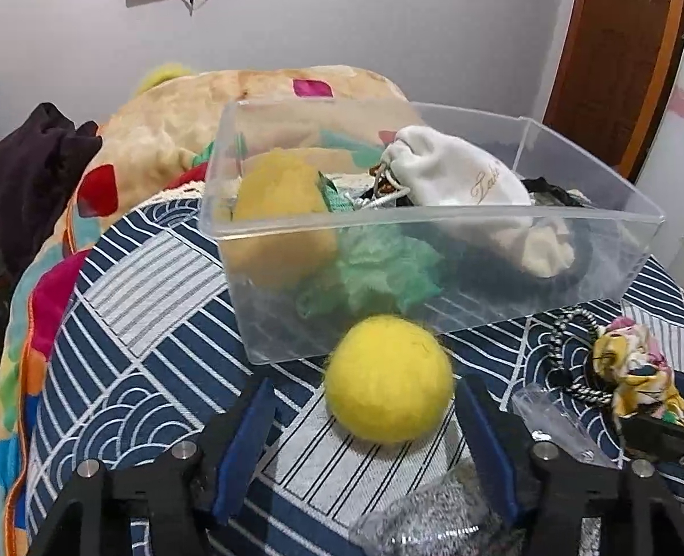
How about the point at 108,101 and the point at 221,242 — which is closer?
the point at 221,242

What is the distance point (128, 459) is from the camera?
105 millimetres

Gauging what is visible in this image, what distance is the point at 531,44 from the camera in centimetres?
150.9

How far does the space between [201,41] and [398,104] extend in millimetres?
1291

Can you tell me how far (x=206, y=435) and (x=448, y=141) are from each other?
0.169 m

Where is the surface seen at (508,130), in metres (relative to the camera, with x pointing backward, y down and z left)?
(-0.260, -0.129, -0.141)

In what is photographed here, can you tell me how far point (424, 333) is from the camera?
0.126 meters

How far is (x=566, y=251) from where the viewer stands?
0.143 metres

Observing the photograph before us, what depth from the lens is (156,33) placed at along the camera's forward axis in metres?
0.955

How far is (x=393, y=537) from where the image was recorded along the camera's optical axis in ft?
0.284

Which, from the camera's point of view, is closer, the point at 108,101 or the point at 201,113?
the point at 201,113

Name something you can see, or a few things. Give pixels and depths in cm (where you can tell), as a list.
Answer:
- yellow felt ball (388, 379): 10.8 cm
- white pouch (457, 179): 17.0 cm
- clear plastic bin (480, 224)

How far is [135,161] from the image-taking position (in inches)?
18.35

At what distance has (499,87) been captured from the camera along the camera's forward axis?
1.681 m

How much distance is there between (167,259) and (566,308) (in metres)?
0.242

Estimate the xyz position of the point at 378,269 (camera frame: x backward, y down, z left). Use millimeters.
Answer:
(-121, -3, -13)

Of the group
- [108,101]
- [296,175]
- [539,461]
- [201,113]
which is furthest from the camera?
[108,101]

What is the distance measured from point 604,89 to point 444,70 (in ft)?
3.047
